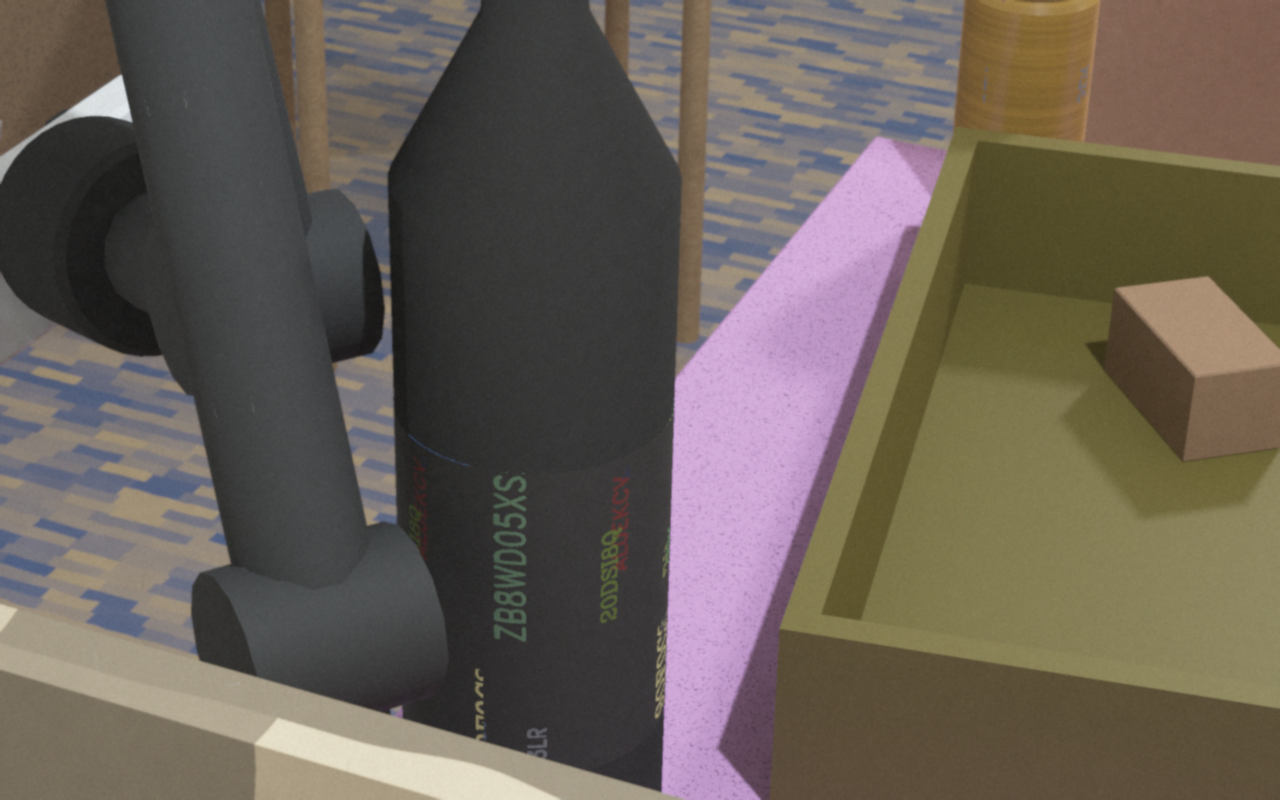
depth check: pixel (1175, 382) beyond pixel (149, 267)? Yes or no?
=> yes
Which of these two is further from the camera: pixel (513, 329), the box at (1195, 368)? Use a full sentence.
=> Ranking pixel (513, 329) and the box at (1195, 368) by depth, the farther comes out as the box at (1195, 368).
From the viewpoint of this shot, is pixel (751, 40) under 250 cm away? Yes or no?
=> no
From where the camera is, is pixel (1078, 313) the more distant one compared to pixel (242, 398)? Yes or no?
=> yes
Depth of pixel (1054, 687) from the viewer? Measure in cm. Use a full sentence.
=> The camera sees pixel (1054, 687) at a depth of 88.4 cm.
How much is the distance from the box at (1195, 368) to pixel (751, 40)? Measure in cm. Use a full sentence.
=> A string stretched from the box at (1195, 368) to pixel (751, 40) would measure 250.2 cm.
